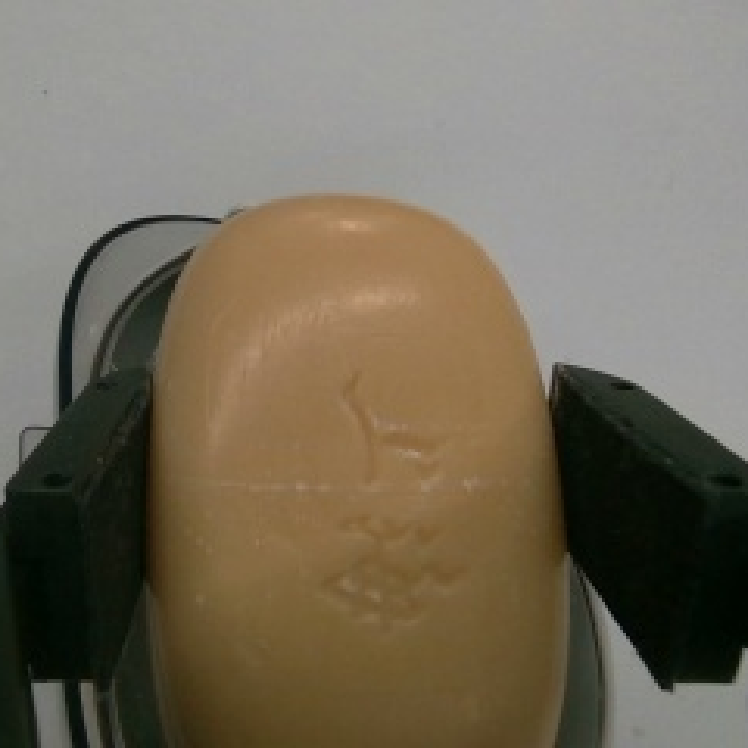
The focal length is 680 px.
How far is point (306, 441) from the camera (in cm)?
8.3
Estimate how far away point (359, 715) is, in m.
0.08
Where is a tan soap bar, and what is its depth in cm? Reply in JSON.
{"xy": [359, 556], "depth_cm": 7.9}
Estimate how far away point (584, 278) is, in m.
0.20
